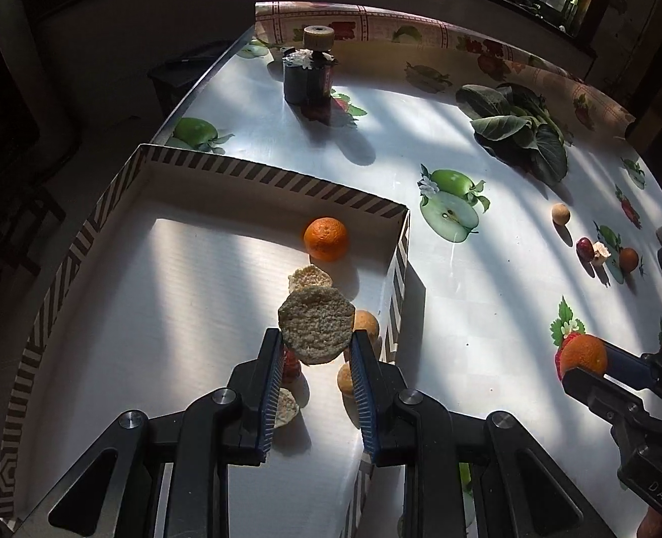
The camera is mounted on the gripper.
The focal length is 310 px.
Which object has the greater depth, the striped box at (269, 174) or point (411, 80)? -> Point (411, 80)
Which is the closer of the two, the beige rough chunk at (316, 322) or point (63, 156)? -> The beige rough chunk at (316, 322)
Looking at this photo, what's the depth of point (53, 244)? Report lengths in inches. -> Around 38.4 in
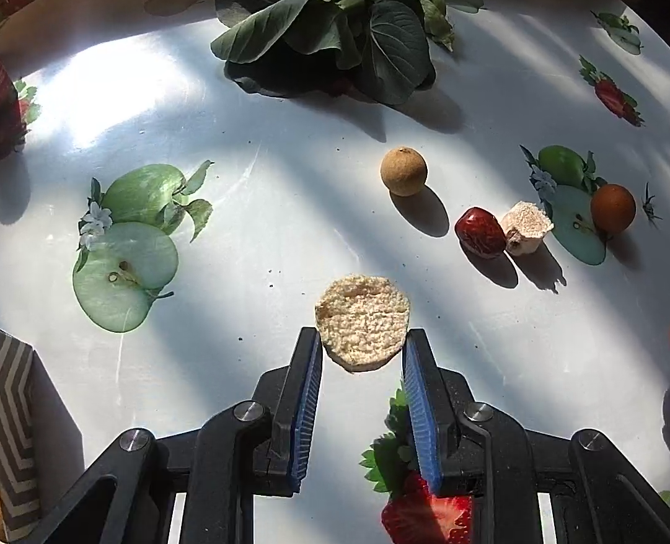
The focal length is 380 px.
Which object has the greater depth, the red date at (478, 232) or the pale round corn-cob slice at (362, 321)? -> The red date
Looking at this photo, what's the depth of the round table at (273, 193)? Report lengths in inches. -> Around 7.5 in
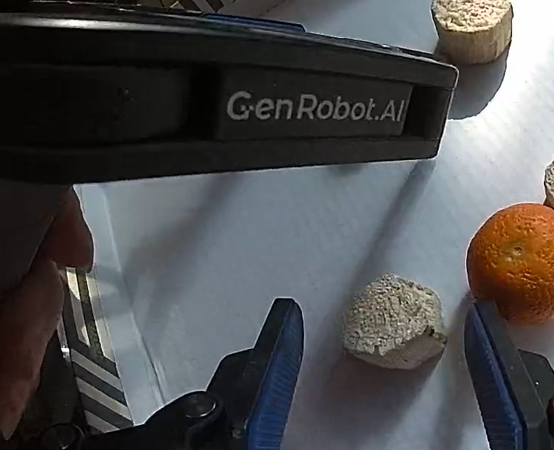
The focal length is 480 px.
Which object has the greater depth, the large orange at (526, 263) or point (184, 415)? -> The large orange at (526, 263)
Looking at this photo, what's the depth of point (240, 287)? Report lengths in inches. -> Around 7.0 in
